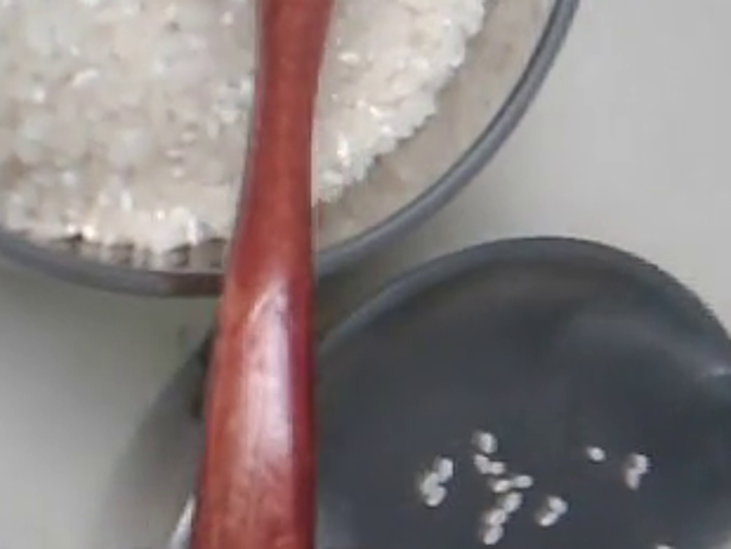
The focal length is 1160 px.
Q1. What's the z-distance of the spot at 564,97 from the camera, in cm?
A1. Close to 26.9 cm.

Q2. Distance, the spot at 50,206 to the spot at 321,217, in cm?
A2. I'd say 3.7 cm.

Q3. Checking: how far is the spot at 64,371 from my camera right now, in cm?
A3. About 19.2 cm from the camera.

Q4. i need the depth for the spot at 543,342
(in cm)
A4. Close to 25.2 cm.

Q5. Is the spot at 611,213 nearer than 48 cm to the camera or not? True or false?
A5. True.

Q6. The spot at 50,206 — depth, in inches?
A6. Approximately 5.3 in.

